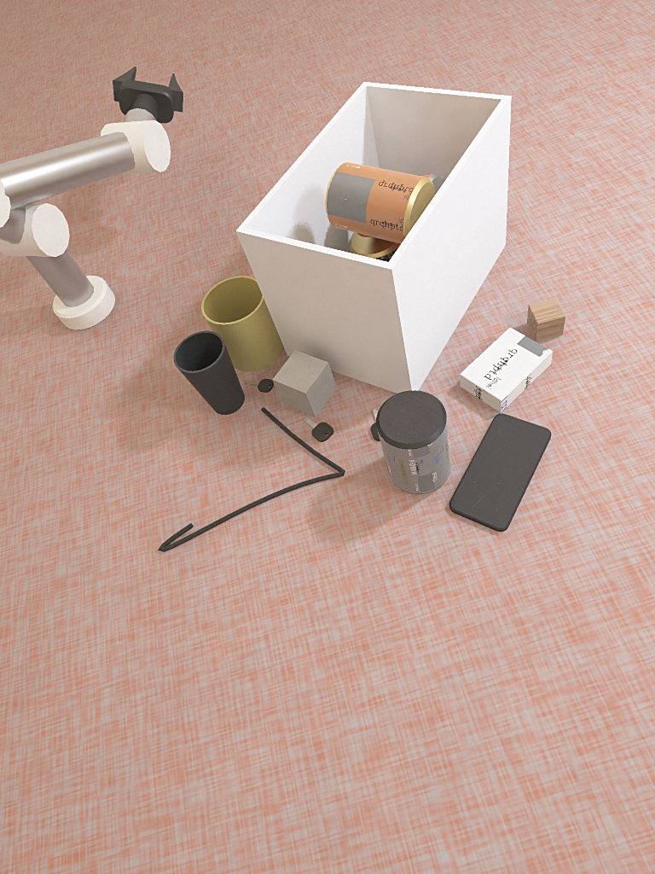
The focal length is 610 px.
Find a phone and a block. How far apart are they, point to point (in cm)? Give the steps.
Phone: pixel (500, 472), depth ≈ 68.9 cm
Block: pixel (546, 319), depth ≈ 75.7 cm
Offset across the image ≈ 20.2 cm
Depth offset = 75.7 − 68.9 = 6.8 cm
Total distance = √(offset across the image² + depth offset²) = √(20.2² + 6.8²) = 21.3 cm
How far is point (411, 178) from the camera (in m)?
0.66
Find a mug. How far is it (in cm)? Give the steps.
Position in the image: (247, 334)
Opposite edges: (223, 281), (259, 369)
Span in pixels = √((259 − 223)² + (369 − 281)²) = 95 px
Real span ≈ 13.0 cm
Distance from the camera = focal length × real span / span in pixels = 610 × 13.0 / 95 = 83.5 cm
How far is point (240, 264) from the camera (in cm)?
99.6
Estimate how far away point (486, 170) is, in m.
0.72
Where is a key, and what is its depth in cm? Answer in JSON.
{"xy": [320, 430], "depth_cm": 78.0}
